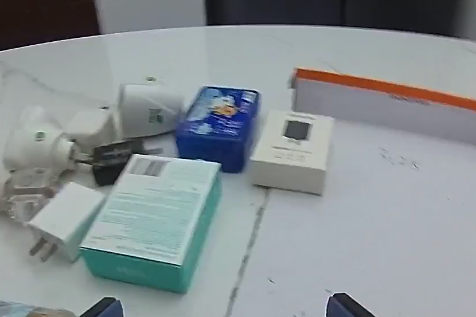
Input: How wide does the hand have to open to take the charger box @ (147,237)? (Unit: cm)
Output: 7.5cm.
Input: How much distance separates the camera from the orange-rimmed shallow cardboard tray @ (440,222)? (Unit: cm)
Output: 30.3cm.
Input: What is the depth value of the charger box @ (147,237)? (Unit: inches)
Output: 10.7in.
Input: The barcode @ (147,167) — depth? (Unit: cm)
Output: 32.1cm.
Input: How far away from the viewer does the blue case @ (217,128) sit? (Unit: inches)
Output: 13.9in.
